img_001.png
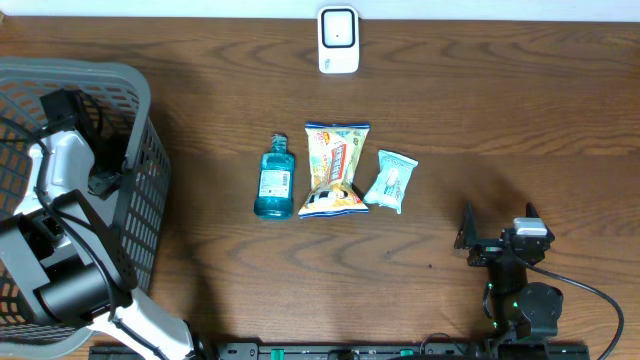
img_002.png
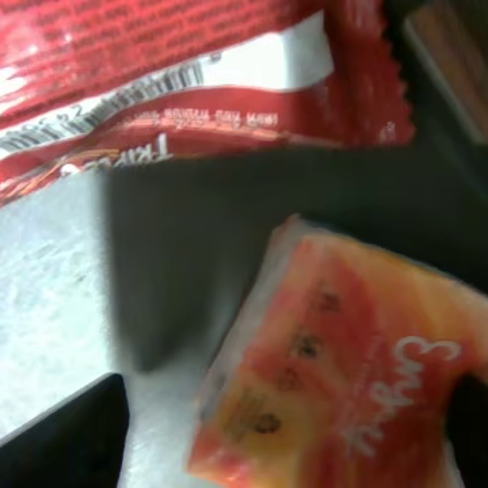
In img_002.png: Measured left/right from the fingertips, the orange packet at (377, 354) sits 2 centimetres right.
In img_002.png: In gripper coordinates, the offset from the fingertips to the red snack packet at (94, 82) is 3 centimetres left, 7 centimetres up and 0 centimetres forward.
